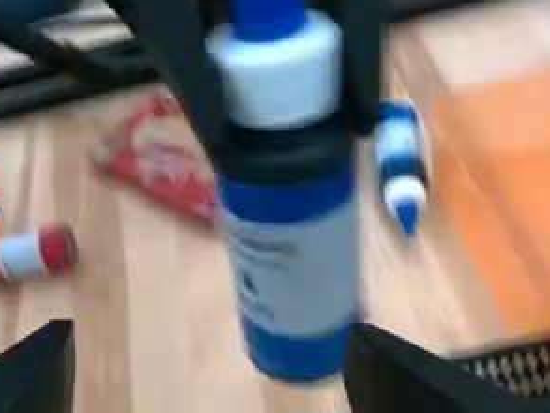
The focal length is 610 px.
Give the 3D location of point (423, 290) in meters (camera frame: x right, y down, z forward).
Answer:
(0.099, 0.058, 0.443)

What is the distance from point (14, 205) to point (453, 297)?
380 millimetres

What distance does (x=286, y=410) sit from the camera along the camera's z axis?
1.279ft

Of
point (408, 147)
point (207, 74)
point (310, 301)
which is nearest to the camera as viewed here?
point (207, 74)

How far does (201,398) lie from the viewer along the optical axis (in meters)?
0.398

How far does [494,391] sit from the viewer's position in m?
0.082

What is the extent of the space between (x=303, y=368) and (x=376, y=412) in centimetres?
7.2

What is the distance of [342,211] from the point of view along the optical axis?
0.142 metres

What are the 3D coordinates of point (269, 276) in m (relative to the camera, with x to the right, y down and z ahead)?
(-0.002, 0.017, 0.148)

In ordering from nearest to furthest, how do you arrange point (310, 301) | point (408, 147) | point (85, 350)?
point (310, 301)
point (85, 350)
point (408, 147)

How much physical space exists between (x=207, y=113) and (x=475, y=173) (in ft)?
1.371

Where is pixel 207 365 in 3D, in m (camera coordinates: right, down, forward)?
(-0.047, 0.110, 0.415)

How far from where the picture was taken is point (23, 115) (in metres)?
0.629

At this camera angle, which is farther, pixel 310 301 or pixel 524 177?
pixel 524 177

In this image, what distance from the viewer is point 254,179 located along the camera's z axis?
0.431ft

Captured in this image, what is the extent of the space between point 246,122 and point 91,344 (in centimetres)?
34.8

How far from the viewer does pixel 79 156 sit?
0.575 metres

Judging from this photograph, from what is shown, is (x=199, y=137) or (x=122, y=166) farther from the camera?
(x=122, y=166)

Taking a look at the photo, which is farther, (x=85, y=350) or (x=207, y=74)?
(x=85, y=350)

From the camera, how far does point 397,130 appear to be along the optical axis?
0.501m

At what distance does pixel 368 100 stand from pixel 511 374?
28.4 cm

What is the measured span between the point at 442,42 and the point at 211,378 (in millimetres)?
399

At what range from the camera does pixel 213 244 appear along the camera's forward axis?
48.5 cm
